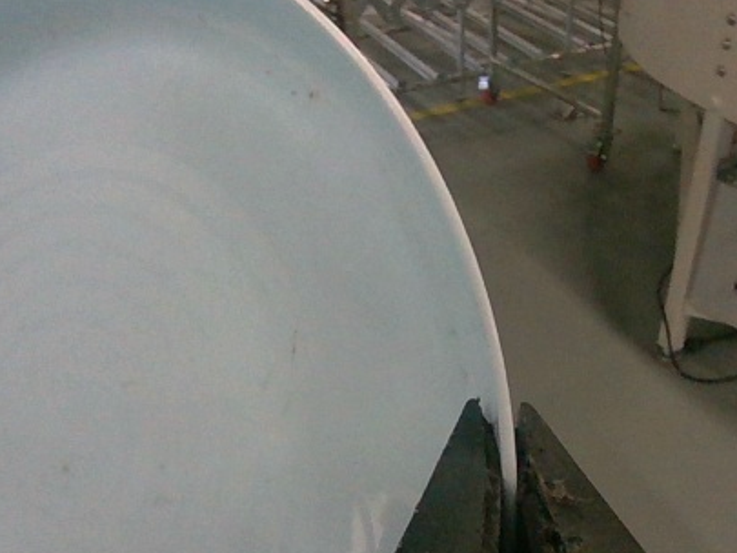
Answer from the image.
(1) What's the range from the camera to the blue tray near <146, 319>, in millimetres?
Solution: About 134 mm.
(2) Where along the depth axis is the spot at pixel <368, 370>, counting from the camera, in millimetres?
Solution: Approximately 107 mm.
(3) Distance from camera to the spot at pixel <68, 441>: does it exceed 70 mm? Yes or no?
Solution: Yes.
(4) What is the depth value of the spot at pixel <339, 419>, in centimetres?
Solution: About 10.9 cm.
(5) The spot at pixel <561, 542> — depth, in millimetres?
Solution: Approximately 72 mm.
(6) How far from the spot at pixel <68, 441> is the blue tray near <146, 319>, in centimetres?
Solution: Just about 2.8 cm.
